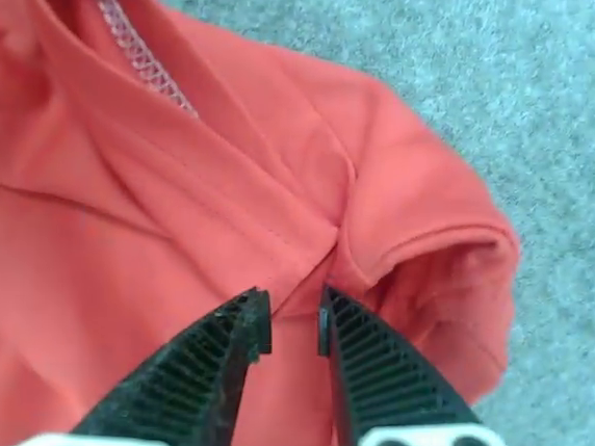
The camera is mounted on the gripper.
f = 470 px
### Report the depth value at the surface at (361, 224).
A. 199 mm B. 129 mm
B.

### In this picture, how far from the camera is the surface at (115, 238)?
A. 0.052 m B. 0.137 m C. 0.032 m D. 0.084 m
B.

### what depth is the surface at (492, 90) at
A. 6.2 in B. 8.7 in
A.

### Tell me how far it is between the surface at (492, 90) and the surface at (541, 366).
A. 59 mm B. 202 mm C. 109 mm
C.

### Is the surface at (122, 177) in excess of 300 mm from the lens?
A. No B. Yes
A.

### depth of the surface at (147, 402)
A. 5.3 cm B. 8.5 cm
B.

